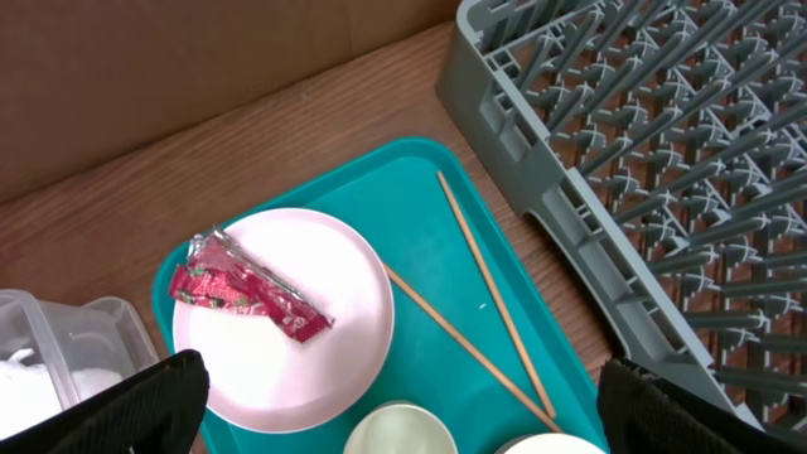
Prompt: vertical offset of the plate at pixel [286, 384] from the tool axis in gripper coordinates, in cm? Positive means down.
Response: 19.9

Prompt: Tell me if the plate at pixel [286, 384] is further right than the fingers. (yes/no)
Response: no

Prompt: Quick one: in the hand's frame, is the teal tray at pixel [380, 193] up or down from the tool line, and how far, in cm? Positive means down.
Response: 7.0

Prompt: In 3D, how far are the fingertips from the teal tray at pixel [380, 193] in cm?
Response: 30.3

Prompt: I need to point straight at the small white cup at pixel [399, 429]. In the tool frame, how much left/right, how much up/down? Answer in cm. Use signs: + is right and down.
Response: [-0.3, 16.3]

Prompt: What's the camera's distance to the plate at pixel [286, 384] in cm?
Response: 34.6

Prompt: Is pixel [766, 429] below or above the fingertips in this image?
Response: below

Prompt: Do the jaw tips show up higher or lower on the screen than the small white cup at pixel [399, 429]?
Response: higher

